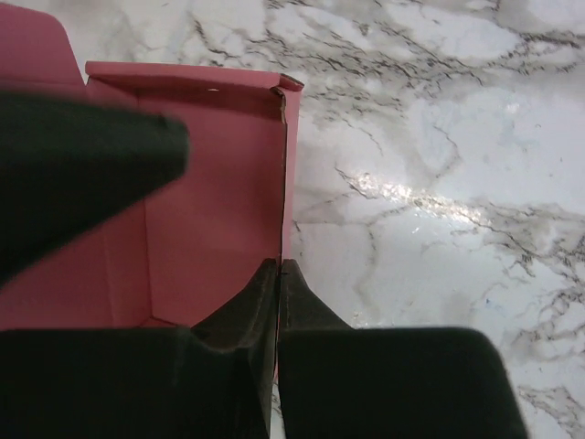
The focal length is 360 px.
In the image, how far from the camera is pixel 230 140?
15.4 centimetres

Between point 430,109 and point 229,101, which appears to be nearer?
point 229,101

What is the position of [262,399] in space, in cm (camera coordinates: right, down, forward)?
(-0.8, 4.3, 8.7)

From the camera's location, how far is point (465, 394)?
0.030 meters

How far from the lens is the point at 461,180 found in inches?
7.93

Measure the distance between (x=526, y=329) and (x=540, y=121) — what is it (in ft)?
0.391

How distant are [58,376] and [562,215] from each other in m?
0.244

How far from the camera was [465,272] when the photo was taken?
0.204 meters

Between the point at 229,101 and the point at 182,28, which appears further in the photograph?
the point at 182,28

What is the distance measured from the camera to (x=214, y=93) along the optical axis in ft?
0.482

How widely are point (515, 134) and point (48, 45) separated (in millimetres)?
221

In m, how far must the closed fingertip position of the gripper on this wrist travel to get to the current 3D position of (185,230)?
0.054

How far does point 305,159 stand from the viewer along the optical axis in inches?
7.90

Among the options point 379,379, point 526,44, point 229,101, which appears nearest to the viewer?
point 379,379

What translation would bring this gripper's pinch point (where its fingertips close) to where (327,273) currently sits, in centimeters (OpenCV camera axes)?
(2.5, 1.0, 5.5)

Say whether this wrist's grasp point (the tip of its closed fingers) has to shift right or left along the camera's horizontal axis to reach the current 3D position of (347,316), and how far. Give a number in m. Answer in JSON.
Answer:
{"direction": "right", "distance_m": 0.036}

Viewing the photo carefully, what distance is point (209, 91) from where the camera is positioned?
14.7cm

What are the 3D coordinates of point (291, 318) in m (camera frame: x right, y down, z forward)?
(-0.001, 0.023, 0.086)

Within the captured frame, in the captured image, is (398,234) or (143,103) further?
(398,234)

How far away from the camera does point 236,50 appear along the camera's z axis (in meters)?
0.198

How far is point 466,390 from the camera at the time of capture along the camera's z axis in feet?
0.100

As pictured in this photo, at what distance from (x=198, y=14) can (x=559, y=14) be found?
200mm

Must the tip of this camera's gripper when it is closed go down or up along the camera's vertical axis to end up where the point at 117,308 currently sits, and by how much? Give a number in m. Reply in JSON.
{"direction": "down", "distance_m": 0.021}

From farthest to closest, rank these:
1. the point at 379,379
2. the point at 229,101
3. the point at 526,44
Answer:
the point at 526,44 → the point at 229,101 → the point at 379,379

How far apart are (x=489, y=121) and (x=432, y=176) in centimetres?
4.4

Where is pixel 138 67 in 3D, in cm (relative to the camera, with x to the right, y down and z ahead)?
(-5.5, -5.5, 12.6)
